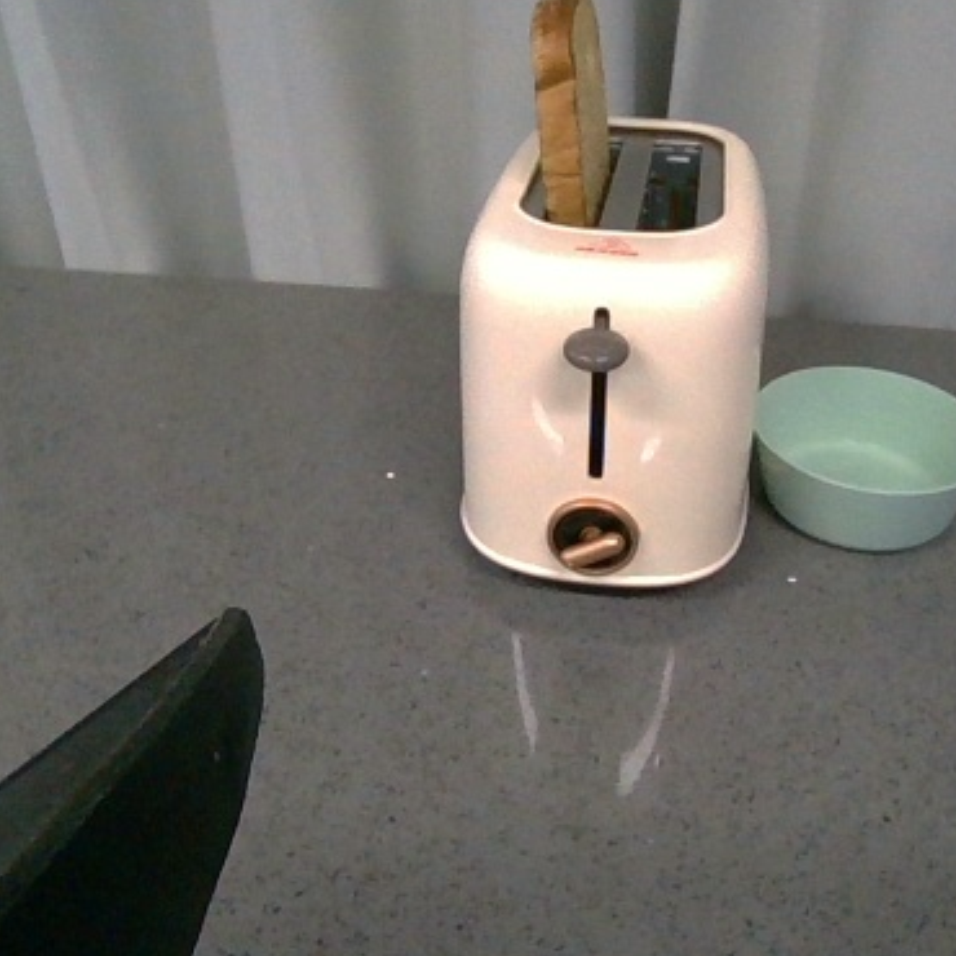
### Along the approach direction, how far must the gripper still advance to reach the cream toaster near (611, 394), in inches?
about 11.1 in

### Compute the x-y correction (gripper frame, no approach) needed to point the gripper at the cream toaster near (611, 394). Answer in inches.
right 0.3 in, down 4.7 in

